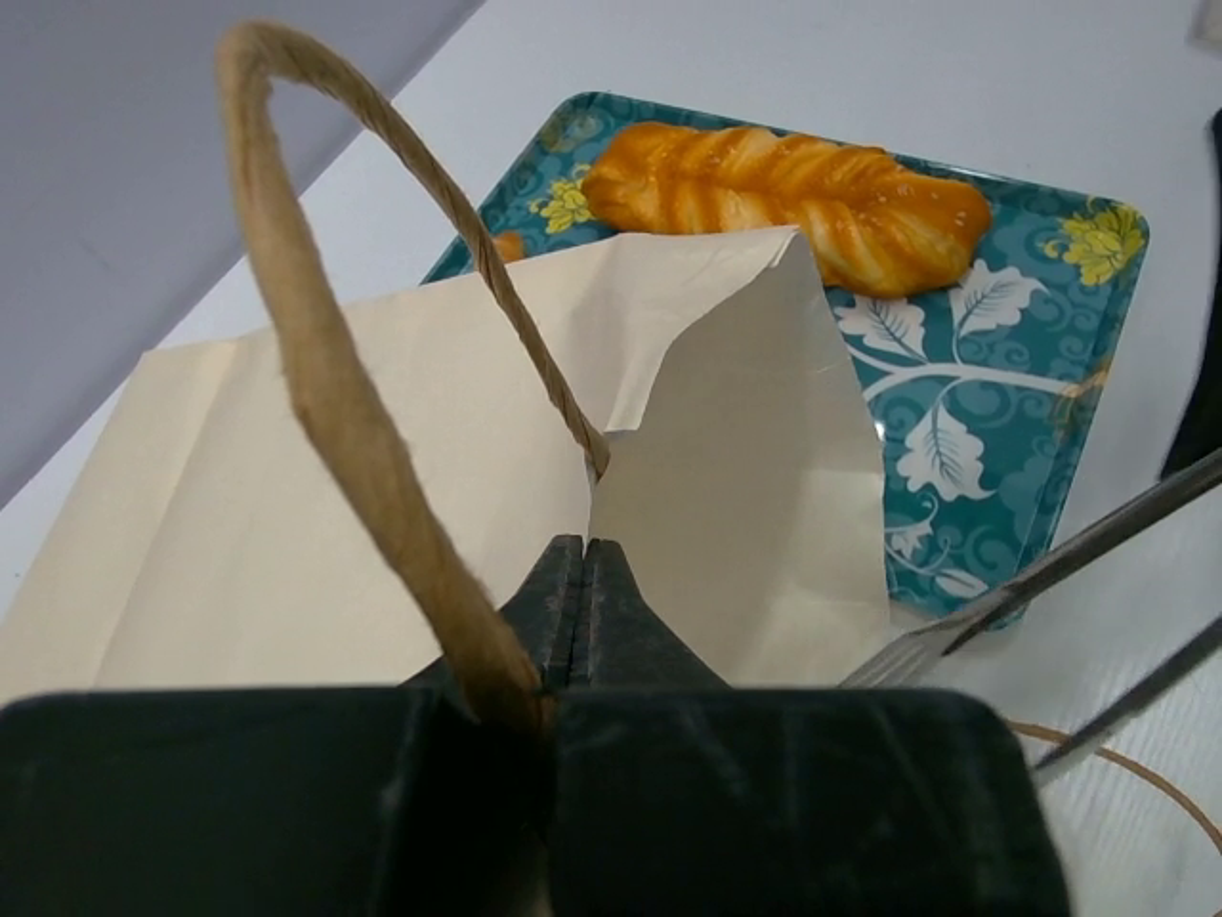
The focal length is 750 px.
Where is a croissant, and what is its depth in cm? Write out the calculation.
Pixel: (892, 230)
Edge pixels: (605, 151), (972, 248)
Size in pixels = sqrt((972 - 605)**2 + (248 - 151)**2) = 380 px
Physical size ~ 21.8 cm
Depth = focal length * physical size / size in pixels = 750 * 21.8 / 380 = 43.0 cm
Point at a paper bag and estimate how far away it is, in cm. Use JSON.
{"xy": [205, 558], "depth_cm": 27.2}
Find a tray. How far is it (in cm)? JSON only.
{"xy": [982, 371], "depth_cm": 38.6}
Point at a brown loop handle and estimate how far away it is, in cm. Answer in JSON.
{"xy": [337, 405], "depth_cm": 5.4}
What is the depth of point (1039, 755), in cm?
30.3
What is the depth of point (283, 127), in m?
0.537
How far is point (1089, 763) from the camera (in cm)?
29.9
